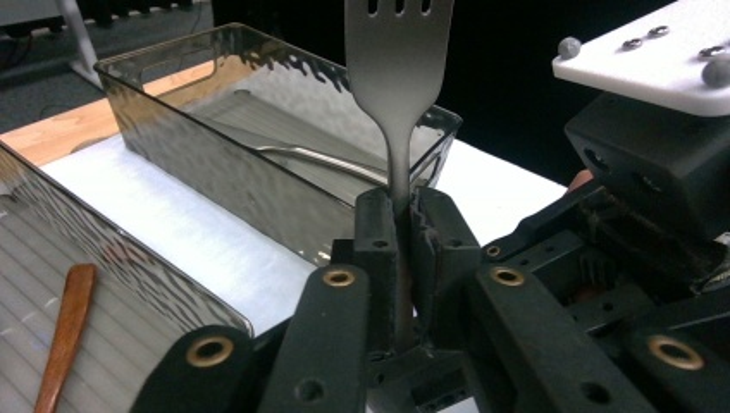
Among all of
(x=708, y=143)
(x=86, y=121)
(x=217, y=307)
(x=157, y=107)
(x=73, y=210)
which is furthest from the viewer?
(x=86, y=121)

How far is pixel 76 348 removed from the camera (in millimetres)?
206

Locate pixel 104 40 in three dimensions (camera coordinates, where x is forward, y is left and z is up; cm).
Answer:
(171.3, 120.6, 77.2)

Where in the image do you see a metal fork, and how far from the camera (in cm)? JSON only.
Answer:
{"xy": [396, 78], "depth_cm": 10.0}

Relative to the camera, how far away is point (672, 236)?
107mm

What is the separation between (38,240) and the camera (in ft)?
0.841

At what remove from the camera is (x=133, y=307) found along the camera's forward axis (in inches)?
9.21

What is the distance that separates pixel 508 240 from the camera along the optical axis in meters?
0.143

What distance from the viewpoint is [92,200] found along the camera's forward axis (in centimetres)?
29.2

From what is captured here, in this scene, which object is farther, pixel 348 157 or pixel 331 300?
pixel 348 157

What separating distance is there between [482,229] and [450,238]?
0.880 feet

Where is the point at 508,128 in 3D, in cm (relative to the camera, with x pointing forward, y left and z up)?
(72.1, -27.8, 15.3)

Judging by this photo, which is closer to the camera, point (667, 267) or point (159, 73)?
point (667, 267)

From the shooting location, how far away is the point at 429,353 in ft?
0.366

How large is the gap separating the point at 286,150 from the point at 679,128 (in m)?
0.316

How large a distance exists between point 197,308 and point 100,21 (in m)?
2.217

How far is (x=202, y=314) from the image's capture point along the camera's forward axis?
0.189 meters

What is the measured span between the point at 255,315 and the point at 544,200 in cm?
29.2
